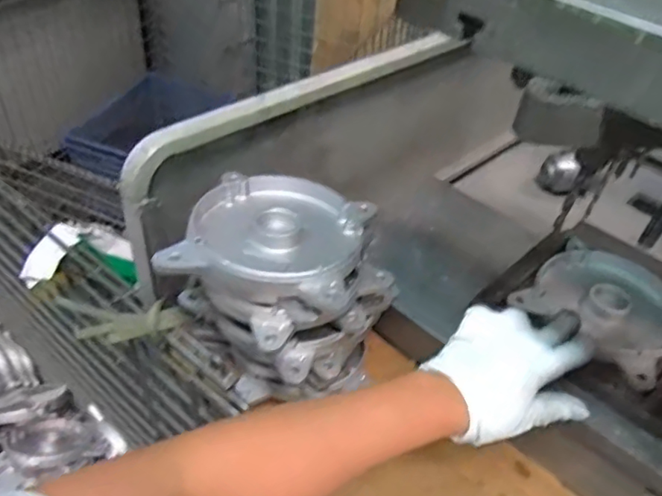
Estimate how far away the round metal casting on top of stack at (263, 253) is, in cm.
46.0
